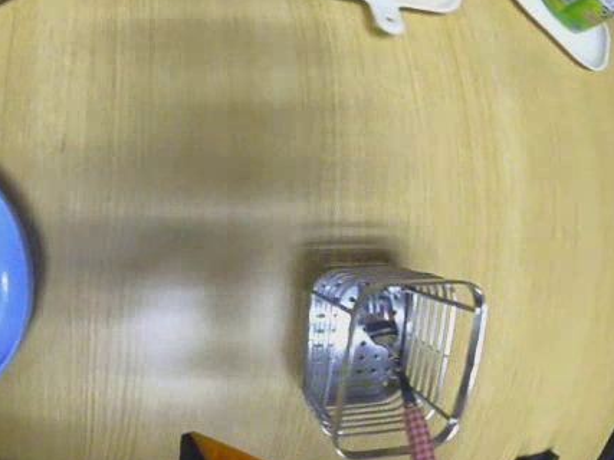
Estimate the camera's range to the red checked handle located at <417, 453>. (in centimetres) 21.1
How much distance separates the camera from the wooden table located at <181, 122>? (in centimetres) 30.1
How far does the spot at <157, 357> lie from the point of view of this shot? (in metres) 0.297
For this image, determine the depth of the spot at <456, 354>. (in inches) 13.4
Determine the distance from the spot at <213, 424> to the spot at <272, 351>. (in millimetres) 74
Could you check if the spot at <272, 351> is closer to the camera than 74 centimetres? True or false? True.
